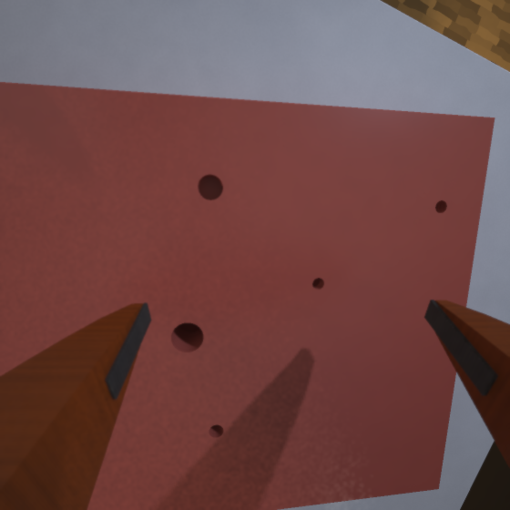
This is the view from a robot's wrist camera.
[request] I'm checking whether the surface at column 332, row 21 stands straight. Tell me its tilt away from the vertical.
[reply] 90 degrees
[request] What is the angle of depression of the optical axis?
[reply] 77 degrees
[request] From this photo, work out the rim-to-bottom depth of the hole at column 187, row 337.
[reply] 2 centimetres
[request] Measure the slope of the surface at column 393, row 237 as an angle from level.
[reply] 0 degrees
